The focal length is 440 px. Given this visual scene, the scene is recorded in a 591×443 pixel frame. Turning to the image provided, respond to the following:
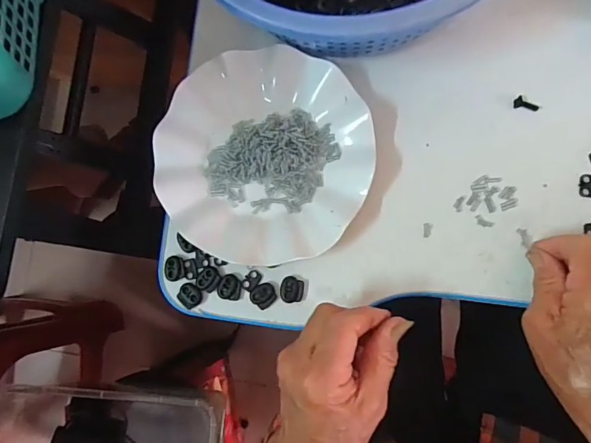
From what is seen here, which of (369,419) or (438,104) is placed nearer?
(369,419)

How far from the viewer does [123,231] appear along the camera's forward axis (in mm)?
516

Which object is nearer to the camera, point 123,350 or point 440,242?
point 440,242

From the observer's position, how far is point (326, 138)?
14.84 inches

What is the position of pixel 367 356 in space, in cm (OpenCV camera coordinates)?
(4.9, 9.1, 30.4)

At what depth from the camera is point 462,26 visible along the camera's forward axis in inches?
14.86

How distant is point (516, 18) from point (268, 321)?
323 millimetres

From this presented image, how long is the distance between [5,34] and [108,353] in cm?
87.1

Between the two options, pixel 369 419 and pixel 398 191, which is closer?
pixel 369 419

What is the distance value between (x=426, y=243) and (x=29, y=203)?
1.058ft

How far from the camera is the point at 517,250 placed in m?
0.35

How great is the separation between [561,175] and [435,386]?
0.867 feet

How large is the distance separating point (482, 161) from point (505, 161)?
17mm

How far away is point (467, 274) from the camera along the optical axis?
1.164ft

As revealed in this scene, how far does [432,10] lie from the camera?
0.938 feet

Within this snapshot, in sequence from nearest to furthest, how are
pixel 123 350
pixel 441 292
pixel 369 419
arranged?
1. pixel 369 419
2. pixel 441 292
3. pixel 123 350

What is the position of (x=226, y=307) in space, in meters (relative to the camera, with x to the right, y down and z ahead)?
(-0.058, 0.073, 0.370)

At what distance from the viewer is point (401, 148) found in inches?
14.92

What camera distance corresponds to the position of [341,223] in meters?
0.35

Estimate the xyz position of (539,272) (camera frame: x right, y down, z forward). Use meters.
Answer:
(0.178, 0.037, 0.334)

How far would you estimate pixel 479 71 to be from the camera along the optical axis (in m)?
0.38

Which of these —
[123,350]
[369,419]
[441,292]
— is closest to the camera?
[369,419]

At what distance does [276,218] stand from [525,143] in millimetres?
209
